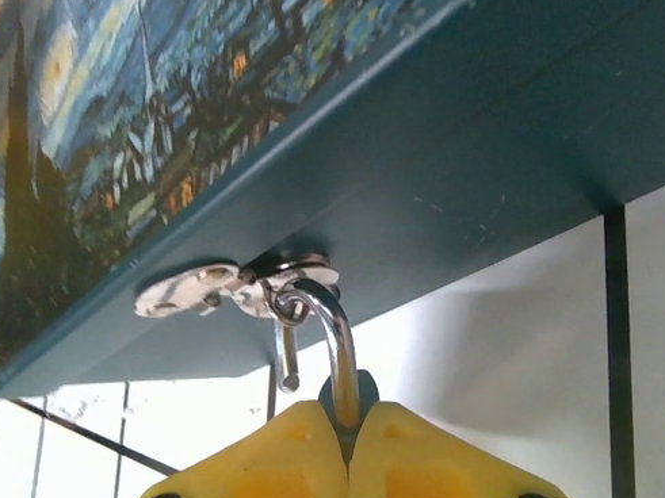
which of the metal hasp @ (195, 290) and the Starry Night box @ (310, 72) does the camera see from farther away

Between the metal hasp @ (195, 290) and the Starry Night box @ (310, 72), the one lying at greater depth is the metal hasp.

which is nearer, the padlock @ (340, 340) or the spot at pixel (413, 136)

Comparing the padlock @ (340, 340) with the spot at pixel (413, 136), the nearer to the camera is the spot at pixel (413, 136).

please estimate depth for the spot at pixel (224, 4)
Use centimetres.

Measured from the camera, the spot at pixel (224, 4) is 7.3 centimetres away.

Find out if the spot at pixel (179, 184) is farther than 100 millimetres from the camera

Nope

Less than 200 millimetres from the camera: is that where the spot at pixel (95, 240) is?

Yep

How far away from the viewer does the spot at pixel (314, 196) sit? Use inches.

Seen from the camera, the spot at pixel (314, 196) lies at a depth of 2.8 inches.

